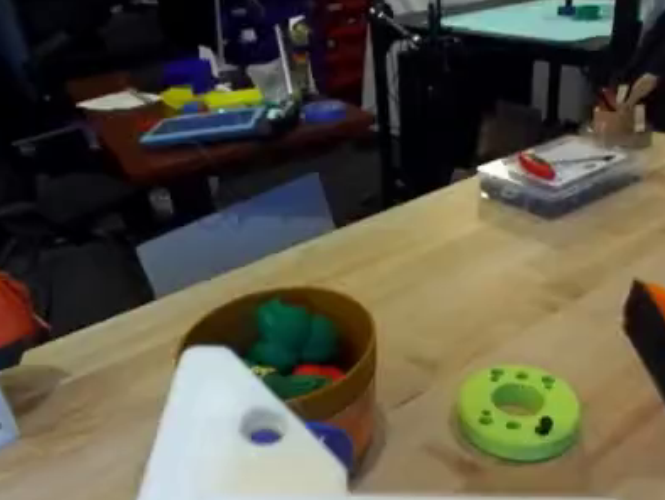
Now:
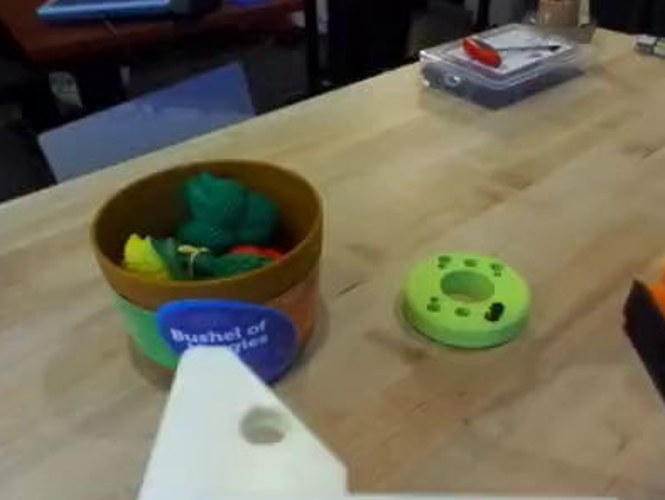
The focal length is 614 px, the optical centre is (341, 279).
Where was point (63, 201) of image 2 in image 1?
[156, 318]
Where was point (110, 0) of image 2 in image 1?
[202, 127]
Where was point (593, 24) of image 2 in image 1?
[649, 131]
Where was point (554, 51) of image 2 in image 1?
[608, 161]
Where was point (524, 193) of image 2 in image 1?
[578, 303]
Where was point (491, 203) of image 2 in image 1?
[545, 313]
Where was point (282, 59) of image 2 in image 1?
[360, 160]
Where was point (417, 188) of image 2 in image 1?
[474, 299]
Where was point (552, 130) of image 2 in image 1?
[608, 238]
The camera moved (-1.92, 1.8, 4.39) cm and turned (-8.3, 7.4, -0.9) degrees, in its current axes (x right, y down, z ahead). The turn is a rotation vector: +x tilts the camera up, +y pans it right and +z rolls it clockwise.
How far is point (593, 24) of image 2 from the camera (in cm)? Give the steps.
In image 1: (649, 131)
Lens distortion: small
Without the rotation = (649, 131) rotated by (8.3, -7.4, 0.9) degrees = (569, 48)
Parallax in x = 569 - 593 = -24 px
Pixels from centre = 569 - 341 = 228 px
Depth = (focal length · move right - pixels from centre · move ahead) / parallax = (614 · (-1.92) - 228 · 4.39) / (-24) = (-1178.88 - 1000.92) / (-24) = -2179.8 / (-24) = 90.8 cm
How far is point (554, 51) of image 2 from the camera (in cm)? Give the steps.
In image 1: (608, 161)
Lens distortion: small
Without the rotation = (608, 161) rotated by (8.3, -7.4, 0.9) degrees = (529, 77)
Parallax in y = 77 - 51 = 26 px
Pixels from centre = 77 - 279 = -202 px
Depth = (focal length · move down - pixels from centre · move ahead) / parallax = (614 · 1.8 - (-202) · 4.39) / 26 = (1105.2 - (-886.78)) / 26 = 1991.98 / 26 = 76.6 cm
